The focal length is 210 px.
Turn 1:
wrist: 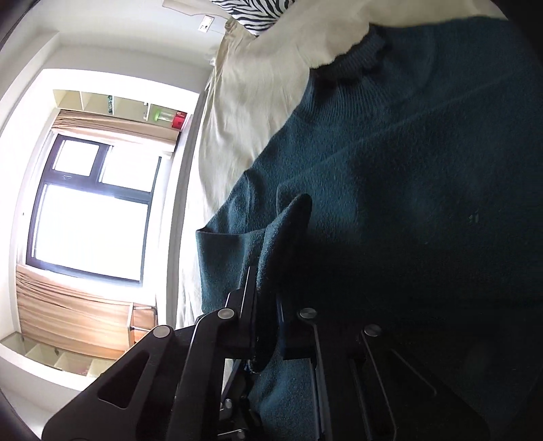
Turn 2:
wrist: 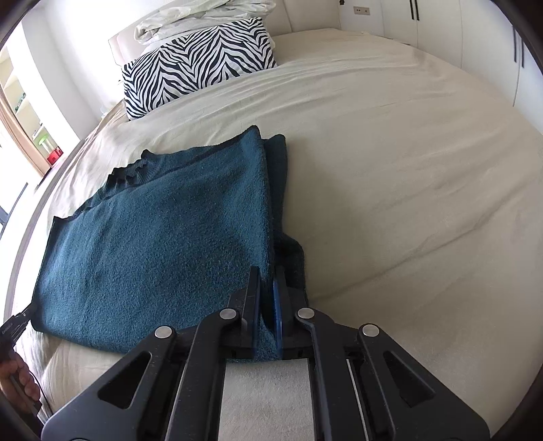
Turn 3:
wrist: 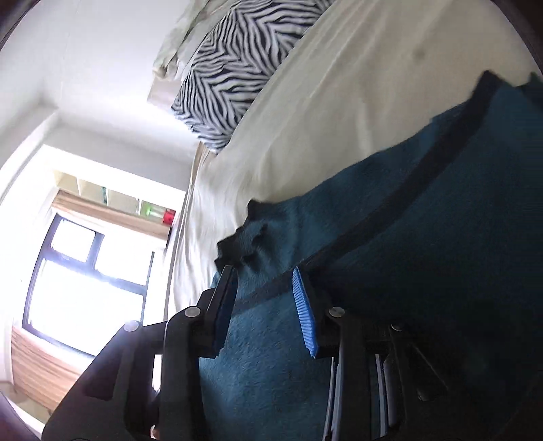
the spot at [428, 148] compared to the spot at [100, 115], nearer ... the spot at [428, 148]
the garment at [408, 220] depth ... 8.8 centimeters
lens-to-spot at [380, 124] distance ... 12.5 centimeters
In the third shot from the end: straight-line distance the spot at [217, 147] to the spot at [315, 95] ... 36.0 centimeters
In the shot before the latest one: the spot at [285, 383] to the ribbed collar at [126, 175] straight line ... 39.4 centimeters
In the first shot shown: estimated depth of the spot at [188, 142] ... 158.8 centimeters
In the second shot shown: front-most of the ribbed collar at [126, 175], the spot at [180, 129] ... the ribbed collar at [126, 175]
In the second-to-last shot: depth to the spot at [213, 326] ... 7.0 centimeters
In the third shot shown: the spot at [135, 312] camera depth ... 208.6 centimeters
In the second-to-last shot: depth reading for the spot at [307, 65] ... 48.2 centimeters
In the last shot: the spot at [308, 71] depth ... 25.0 centimeters
